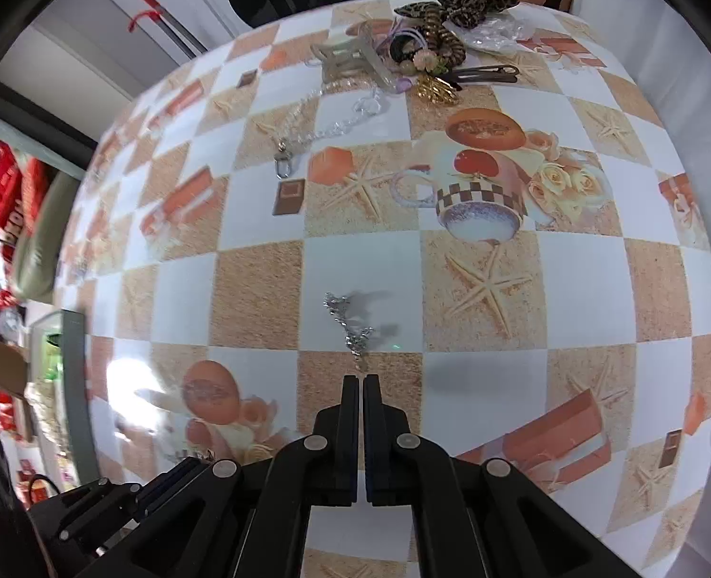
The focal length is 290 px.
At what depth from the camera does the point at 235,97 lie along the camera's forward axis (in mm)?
229

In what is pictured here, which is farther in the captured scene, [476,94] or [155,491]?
[476,94]

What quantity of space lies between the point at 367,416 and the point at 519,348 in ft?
0.298

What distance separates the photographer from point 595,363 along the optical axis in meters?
0.116

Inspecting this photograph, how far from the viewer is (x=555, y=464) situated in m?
0.109

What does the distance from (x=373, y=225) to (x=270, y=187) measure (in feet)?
0.263

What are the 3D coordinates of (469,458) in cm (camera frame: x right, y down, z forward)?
(5.9, 8.6, 12.3)

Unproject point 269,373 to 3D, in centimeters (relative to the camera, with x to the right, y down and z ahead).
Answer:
(-5.0, 4.8, 15.9)

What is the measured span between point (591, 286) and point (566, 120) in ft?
0.419

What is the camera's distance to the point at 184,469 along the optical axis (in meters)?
0.128

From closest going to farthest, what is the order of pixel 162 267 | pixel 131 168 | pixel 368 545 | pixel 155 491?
pixel 155 491
pixel 368 545
pixel 162 267
pixel 131 168

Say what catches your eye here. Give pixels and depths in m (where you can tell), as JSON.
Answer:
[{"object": "short silver chain", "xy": [349, 324]}, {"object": "patterned tablecloth", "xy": [484, 272], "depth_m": 0.143}]

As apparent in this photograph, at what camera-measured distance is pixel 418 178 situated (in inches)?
6.40

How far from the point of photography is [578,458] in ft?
0.347

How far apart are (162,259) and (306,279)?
0.139 m

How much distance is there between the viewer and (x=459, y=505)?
4.9 centimetres

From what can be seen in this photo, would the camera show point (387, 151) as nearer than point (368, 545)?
No

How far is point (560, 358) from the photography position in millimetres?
123
